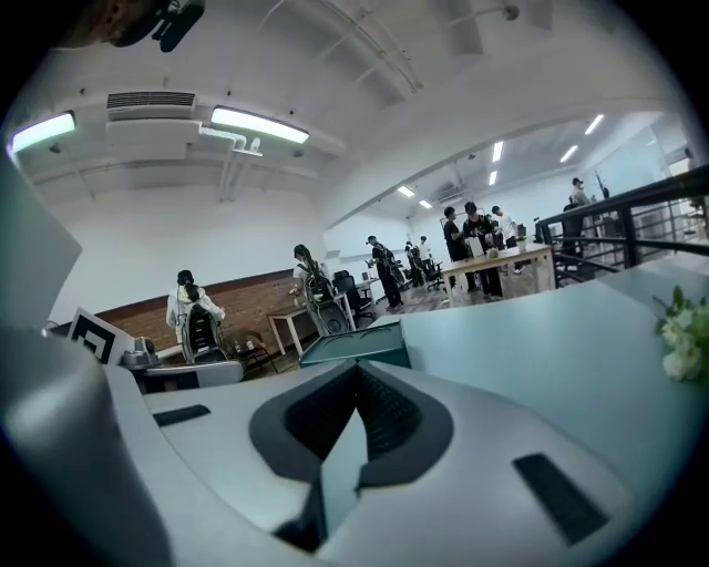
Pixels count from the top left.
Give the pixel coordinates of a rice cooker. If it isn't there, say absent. absent
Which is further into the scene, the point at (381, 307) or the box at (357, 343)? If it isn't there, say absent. The point at (381, 307) is further away.
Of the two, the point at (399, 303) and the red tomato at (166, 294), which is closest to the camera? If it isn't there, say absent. absent
